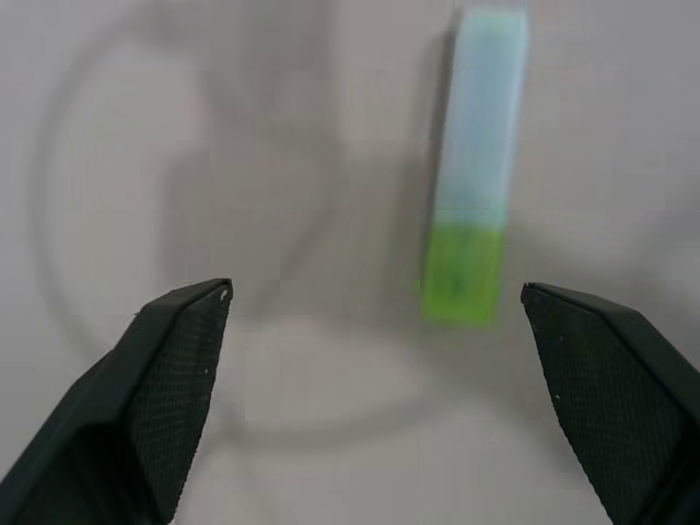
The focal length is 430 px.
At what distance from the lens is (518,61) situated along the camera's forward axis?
13.2cm

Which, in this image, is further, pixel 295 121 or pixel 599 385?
pixel 295 121

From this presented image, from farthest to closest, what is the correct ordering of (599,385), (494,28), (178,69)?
(178,69) > (494,28) > (599,385)

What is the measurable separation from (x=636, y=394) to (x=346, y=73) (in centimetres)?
12.9

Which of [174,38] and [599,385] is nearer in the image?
[599,385]

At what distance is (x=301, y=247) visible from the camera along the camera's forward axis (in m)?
0.154

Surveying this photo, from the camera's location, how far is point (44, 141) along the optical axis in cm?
17.5

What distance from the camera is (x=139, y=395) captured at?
0.060 meters

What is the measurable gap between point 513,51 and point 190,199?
0.399ft

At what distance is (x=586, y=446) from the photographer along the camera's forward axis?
0.249ft

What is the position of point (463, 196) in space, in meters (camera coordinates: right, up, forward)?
(0.036, 0.021, 0.135)

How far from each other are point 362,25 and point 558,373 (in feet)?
0.417

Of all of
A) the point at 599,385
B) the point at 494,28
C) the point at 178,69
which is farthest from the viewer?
the point at 178,69

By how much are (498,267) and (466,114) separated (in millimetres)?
49

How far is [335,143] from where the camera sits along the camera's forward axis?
5.98 inches

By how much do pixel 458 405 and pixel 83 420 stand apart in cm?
11.1

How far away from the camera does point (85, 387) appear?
6.1 centimetres

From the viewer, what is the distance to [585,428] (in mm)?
77

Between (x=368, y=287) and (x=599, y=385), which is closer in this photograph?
(x=599, y=385)

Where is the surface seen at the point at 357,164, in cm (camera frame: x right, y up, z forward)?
(0.3, 3.4, 15.0)

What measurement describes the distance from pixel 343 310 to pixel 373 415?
0.122 feet

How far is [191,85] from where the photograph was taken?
162 millimetres

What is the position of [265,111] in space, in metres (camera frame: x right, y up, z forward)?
(-0.030, 0.055, 0.156)
